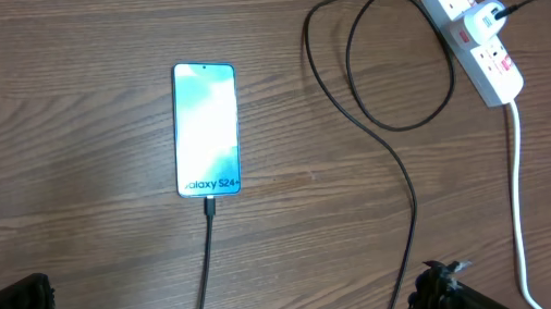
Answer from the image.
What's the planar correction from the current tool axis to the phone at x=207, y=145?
Go 20 mm to the left and 88 mm down.

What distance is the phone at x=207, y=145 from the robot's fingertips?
I'd put it at 331 mm.

